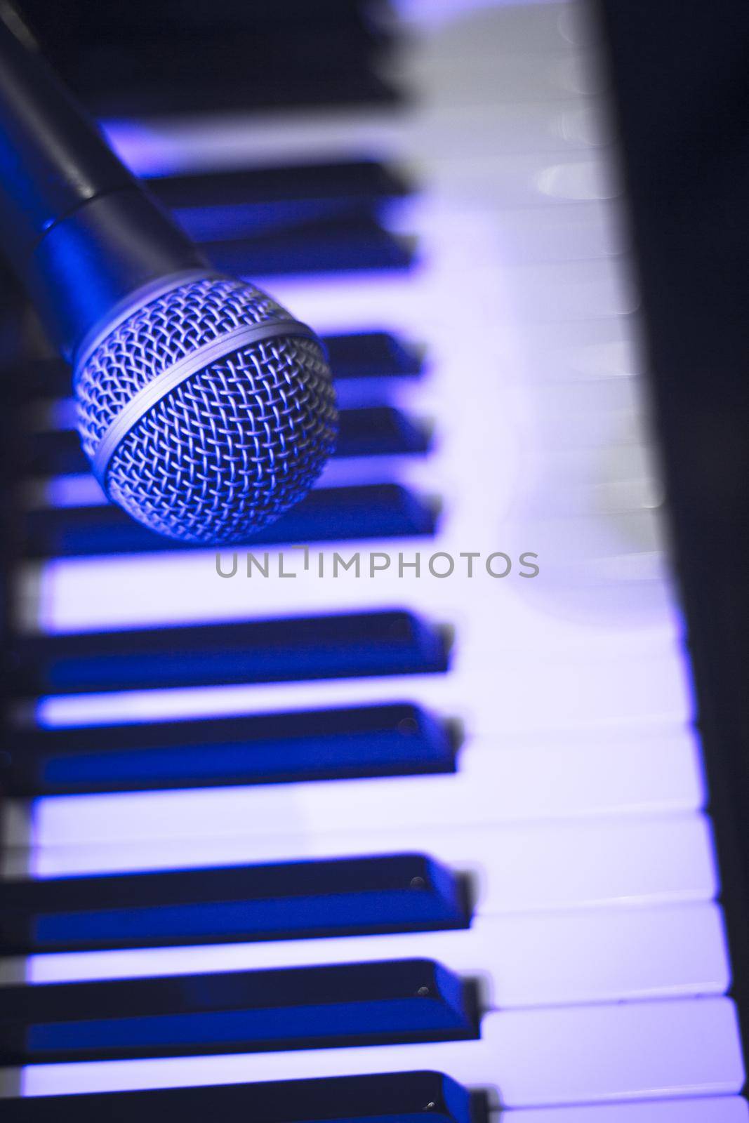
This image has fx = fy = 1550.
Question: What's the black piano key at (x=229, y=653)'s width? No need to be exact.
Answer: 12 millimetres

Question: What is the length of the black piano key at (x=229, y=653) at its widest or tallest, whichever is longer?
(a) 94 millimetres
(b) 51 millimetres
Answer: a

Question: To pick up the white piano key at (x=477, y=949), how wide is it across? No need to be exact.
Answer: 19 millimetres

